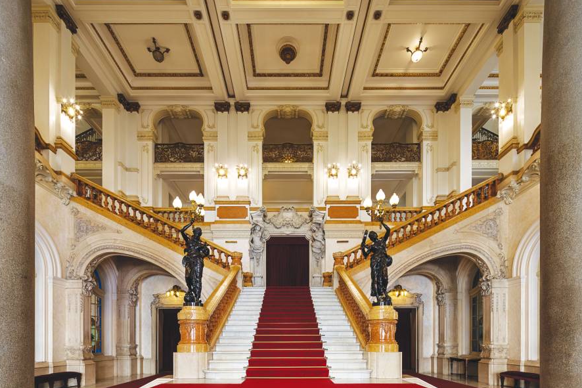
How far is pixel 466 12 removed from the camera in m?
11.3

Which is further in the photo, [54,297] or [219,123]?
[219,123]

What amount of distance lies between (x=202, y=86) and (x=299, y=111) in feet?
10.2

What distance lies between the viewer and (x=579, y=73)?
2.01 m

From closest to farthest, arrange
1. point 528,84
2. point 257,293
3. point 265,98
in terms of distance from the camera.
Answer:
point 528,84
point 257,293
point 265,98

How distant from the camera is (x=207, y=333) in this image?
853 centimetres

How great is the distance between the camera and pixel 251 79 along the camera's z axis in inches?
597

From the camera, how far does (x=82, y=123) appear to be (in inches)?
765

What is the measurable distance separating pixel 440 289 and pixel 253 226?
5777 millimetres

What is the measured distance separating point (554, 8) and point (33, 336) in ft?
8.32

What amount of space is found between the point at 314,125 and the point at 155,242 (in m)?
6.55

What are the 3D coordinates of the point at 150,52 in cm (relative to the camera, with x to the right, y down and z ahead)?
(-370, -375, 1356)

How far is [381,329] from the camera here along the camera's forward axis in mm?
7932

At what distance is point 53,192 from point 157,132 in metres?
6.96

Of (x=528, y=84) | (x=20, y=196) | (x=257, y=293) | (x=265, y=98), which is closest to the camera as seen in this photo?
(x=20, y=196)

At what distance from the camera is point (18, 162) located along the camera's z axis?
191 centimetres

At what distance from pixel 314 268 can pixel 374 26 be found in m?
7.13

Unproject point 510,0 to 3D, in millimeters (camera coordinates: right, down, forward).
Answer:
(4682, -4115, 11002)

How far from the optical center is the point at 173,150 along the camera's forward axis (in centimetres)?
1657

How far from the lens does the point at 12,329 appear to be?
186 centimetres

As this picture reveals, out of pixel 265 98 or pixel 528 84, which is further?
pixel 265 98

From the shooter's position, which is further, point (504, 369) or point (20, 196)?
point (504, 369)

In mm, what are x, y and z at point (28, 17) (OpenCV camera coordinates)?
(-1047, -705, 2046)
